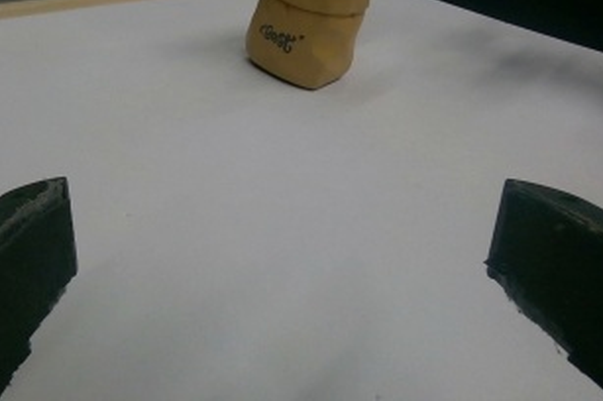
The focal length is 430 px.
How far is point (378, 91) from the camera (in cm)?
34.6
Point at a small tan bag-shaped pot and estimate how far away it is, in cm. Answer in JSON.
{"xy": [305, 22], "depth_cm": 29.5}
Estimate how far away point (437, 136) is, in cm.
30.1
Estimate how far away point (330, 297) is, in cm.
17.6
